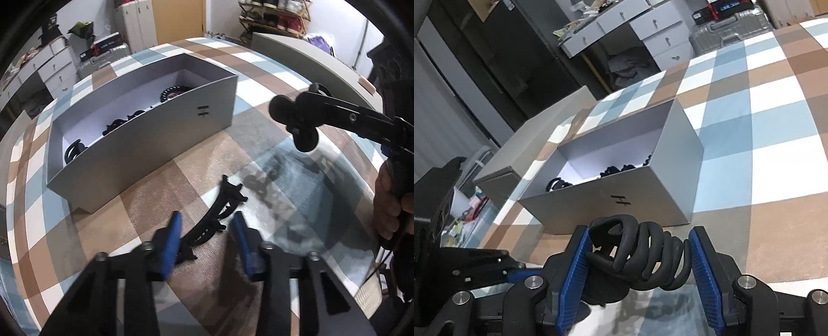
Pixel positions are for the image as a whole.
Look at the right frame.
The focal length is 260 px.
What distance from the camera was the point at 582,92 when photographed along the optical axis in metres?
0.749

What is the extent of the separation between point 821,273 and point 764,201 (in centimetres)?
7.3

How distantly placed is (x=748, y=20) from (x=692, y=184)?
1.310 metres

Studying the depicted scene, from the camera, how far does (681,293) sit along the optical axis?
0.151 m

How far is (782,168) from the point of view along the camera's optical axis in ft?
0.565

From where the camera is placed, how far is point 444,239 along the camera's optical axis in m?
0.958

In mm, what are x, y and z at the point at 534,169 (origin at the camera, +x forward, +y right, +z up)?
(568, -201, -4)

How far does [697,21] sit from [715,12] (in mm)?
194

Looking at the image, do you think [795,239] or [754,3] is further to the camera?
[754,3]

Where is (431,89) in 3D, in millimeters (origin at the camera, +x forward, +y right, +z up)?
(2732, -2684, 1081)

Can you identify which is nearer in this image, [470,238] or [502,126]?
[470,238]

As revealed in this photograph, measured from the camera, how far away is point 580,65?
2.101m

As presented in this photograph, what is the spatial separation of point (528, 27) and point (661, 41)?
112.7cm

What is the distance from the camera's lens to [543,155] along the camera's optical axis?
0.597 metres

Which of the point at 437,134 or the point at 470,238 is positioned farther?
the point at 437,134

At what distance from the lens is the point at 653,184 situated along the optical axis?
0.174 meters

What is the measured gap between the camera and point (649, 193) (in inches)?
7.16
